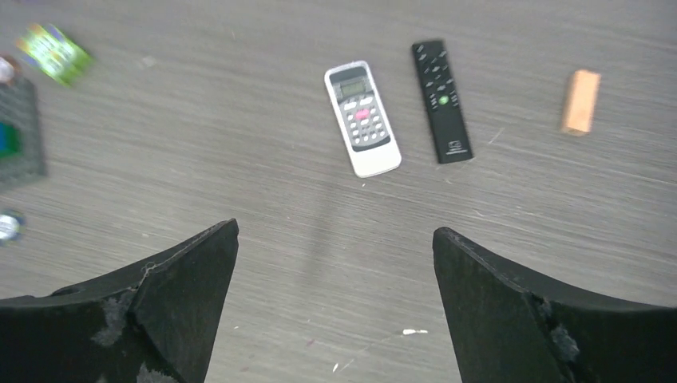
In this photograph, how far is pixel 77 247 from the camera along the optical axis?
380 millimetres

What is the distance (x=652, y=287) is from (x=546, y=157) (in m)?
0.17

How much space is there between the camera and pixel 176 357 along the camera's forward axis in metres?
0.10

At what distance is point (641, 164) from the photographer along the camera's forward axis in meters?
0.39

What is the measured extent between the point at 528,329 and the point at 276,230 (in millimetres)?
328

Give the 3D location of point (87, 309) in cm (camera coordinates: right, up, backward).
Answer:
(-4.6, -2.1, -6.2)

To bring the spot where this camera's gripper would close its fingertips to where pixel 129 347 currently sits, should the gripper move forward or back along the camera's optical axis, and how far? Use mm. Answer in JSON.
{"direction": "back", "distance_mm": 75}

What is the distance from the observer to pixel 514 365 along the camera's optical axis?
3.13 inches

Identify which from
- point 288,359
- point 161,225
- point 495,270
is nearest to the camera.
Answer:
point 495,270

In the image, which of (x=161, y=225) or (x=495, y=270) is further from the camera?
(x=161, y=225)

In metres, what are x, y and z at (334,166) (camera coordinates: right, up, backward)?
(-0.006, 0.030, -0.396)

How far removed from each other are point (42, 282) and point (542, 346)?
481 mm

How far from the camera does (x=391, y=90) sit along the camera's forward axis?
0.41m

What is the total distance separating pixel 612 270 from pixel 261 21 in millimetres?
501

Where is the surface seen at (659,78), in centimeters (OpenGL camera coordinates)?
(38.4, 13.8, -41.3)

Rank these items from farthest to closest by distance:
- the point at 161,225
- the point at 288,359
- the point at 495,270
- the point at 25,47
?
1. the point at 25,47
2. the point at 161,225
3. the point at 288,359
4. the point at 495,270

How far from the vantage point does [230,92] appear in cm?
41.6

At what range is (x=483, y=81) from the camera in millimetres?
415

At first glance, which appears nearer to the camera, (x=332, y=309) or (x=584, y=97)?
(x=332, y=309)

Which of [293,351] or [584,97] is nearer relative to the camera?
[293,351]

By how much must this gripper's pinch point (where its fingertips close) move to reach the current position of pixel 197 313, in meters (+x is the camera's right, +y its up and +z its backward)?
(-0.042, -0.022, 0.040)

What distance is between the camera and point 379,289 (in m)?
0.37

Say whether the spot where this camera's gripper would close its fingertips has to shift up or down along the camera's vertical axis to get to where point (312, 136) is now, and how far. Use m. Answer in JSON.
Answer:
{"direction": "up", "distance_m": 0.082}

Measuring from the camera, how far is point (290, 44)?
0.43 metres

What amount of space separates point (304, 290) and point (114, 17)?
42.2cm

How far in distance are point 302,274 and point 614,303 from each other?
12.81 inches

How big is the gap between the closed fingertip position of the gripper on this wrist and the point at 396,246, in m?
0.24
